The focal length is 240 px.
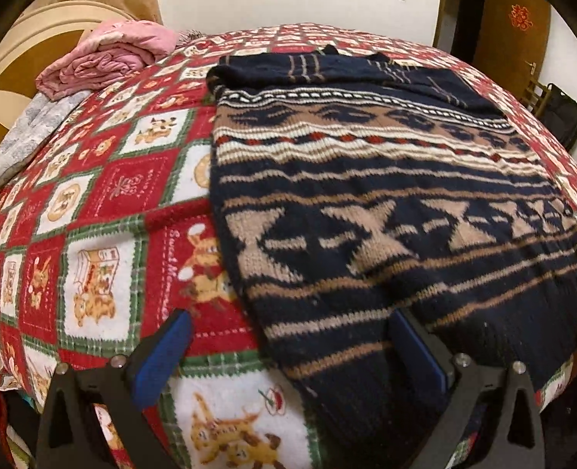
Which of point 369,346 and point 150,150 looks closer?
point 369,346

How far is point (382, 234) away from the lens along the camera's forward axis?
13.4 cm

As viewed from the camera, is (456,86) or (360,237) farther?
(456,86)

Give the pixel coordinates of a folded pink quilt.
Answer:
[111, 57]

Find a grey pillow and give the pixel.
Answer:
[30,134]

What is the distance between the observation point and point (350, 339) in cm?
10.4

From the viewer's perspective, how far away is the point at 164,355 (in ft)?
0.267

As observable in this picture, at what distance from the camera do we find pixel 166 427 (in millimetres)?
87

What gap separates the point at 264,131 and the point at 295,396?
202 mm

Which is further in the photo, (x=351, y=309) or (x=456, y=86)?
(x=456, y=86)

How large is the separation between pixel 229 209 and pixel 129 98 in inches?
17.09

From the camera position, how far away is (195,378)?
10.7cm

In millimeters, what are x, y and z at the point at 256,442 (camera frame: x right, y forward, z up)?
(-17, 90, -112)

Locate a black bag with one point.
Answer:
(562, 115)

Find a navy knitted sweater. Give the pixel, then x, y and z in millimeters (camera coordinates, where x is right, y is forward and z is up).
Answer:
[373, 211], at (55, 147, 15)

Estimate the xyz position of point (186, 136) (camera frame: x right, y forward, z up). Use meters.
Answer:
(-0.108, 0.219, 0.104)

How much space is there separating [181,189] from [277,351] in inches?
5.57

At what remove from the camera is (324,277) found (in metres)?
0.122

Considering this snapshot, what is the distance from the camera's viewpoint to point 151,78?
39.9 centimetres

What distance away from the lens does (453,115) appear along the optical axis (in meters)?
0.262

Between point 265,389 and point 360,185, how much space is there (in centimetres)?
14.3
